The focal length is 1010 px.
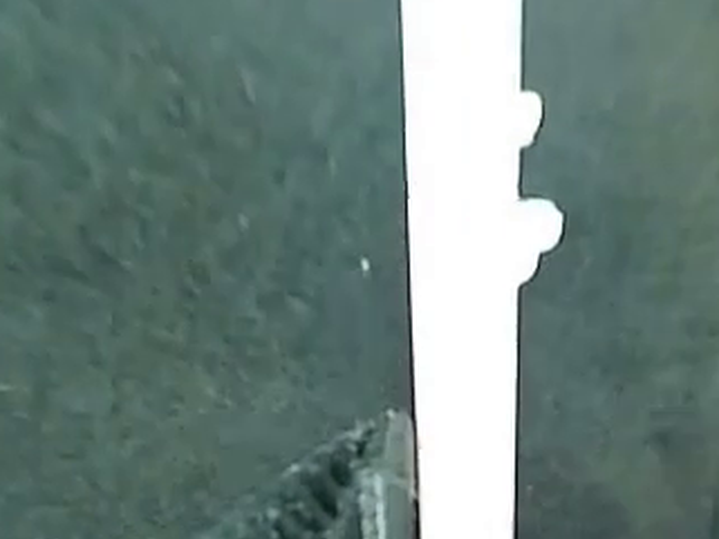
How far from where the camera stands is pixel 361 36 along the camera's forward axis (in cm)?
13.4

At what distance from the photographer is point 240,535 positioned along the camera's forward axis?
0.353 feet

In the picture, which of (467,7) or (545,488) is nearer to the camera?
(467,7)

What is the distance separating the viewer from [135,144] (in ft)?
0.47

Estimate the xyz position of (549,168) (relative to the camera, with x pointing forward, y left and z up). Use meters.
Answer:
(0.137, -0.026, 0.014)

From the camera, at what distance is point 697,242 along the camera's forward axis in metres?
0.14

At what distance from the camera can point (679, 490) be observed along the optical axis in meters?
0.15

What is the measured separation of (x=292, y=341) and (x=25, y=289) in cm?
3.9

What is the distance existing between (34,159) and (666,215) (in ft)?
0.29

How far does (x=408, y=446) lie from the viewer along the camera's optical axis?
0.13 m

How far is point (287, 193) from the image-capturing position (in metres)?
0.14

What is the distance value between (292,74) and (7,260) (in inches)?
2.01

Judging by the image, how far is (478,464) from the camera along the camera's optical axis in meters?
0.12

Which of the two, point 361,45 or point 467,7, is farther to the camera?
point 361,45

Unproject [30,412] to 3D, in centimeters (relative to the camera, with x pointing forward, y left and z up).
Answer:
(16.3, 5.0, -2.2)
